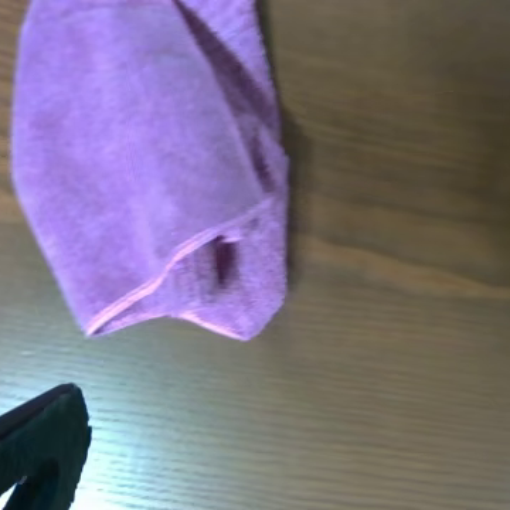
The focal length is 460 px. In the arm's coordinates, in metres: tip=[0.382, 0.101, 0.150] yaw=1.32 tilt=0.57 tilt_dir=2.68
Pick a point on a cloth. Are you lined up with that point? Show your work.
Cloth: at (152, 163)
Spot straight below the gripper: (265, 353)
Offset right in the image ≈ -0.059 m
Offset up in the image ≈ 0.095 m
Image right, in the arm's axes = (cos(yaw), sin(yaw)) = (cos(1.32), sin(1.32)) = (0.248, 0.969)
Image up, in the arm's axes = (-sin(yaw), cos(yaw)) = (-0.969, 0.248)
Move = offset right × image right + offset up × image up = -0.059 × (0.248, 0.969) + 0.095 × (-0.969, 0.248) = (-0.107, -0.034) m
Target = tip + move = (0.382, 0.101) + (-0.107, -0.034) = (0.275, 0.067) m
Length of the move = √((-0.107)² + (-0.034)²) = 0.112 m
Lined up (within 0.02 m)? 0.112 ≥ 0.02, so no
